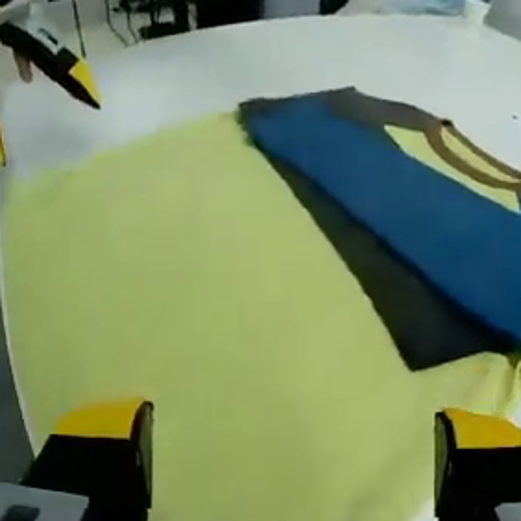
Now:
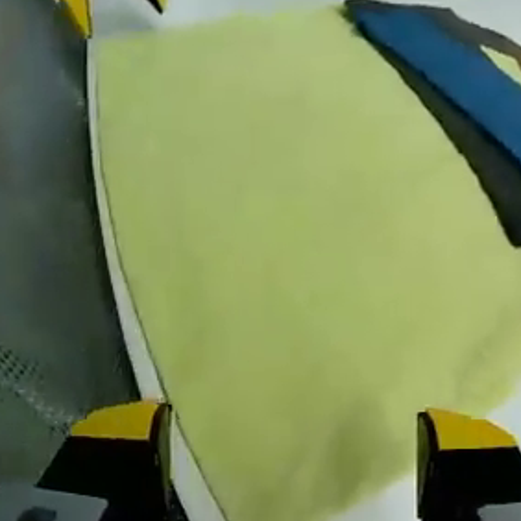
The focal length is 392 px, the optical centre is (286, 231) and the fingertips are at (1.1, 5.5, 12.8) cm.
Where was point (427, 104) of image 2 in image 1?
[318, 219]
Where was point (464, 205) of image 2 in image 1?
[354, 336]
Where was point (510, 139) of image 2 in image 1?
[409, 242]
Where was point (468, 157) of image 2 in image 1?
[360, 276]
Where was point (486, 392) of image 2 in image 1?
out of view
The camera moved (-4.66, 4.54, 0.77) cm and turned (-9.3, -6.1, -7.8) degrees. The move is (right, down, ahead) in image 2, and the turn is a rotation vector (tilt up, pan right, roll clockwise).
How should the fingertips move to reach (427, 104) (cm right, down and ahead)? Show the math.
Same point in image 1: (318, 219)
Lens distortion: too large to triangulate
Estimated depth ≈ 26.1 cm
Right of the camera ≈ 10.3 cm
Down from the camera ≈ -9.2 cm
Offset = (right, down, depth) - fingertips = (10.3, -9.2, 26.1) - (1.1, 5.5, 12.8) = (9.2, -14.7, 13.3) cm
Between the fingers? no
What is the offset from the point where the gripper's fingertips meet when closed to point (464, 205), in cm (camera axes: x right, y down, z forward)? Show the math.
Same point in image 1: (354, 336)
Lens distortion: too large to triangulate
Estimated depth ≈ 20.7 cm
Right of the camera ≈ 10.2 cm
Down from the camera ≈ -1.4 cm
Offset = (right, down, depth) - fingertips = (10.2, -1.4, 20.7) - (1.1, 5.5, 12.8) = (9.1, -6.9, 7.9) cm
Between the fingers? no
